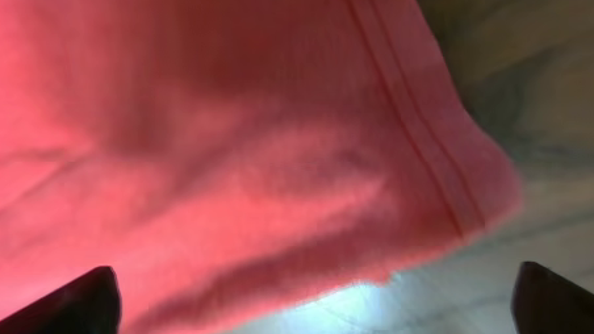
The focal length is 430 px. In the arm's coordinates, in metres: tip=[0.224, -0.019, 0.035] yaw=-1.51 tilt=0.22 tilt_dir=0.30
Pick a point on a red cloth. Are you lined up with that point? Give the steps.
Red cloth: at (183, 120)
Spot straight below the gripper: (320, 218)
Offset right in the picture ≈ -0.045 m
Offset up in the picture ≈ 0.033 m
Picture right, in the arm's axes = (cos(yaw), sin(yaw)) = (cos(-1.51), sin(-1.51)) = (0.061, -0.998)
Picture up, in the arm's axes = (-sin(yaw), cos(yaw)) = (0.998, 0.061)
Move = offset right · picture right + offset up · picture up = -0.045 · (0.061, -0.998) + 0.033 · (0.998, 0.061) = (0.030, 0.047) m
Target = tip + move = (0.224, -0.019) + (0.030, 0.047) = (0.254, 0.028) m
Distance to move = √(0.030² + 0.047²) = 0.056 m
Lined up (within 0.02 m)? 0.056 ≥ 0.02, so no
